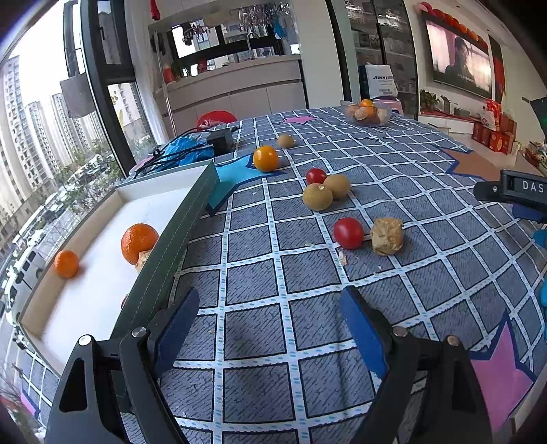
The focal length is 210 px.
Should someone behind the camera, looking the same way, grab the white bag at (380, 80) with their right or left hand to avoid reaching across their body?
right

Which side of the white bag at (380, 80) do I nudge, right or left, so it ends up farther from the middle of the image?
left

